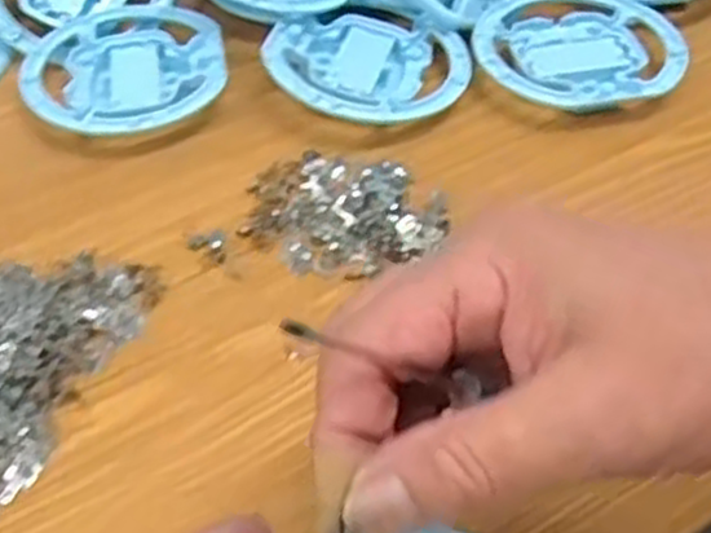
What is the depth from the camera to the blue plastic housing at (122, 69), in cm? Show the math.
Edges: (18, 86), (224, 51)
True size across the view ≈ 10.6 cm
Size in the image = √((224 − 18)² + (86 − 51)²) = 209 px
Focal length ≈ 950 px
Depth = focal length × true size / size in the image = 950 × 10.6 / 209 = 48.2 cm
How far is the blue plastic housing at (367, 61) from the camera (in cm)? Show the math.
Edges: (261, 49), (467, 88)
True size across the view ≈ 10.5 cm
Size in the image = √((467 − 261)² + (88 − 49)²) = 210 px
Depth = focal length × true size / size in the image = 950 × 10.5 / 210 = 47.5 cm
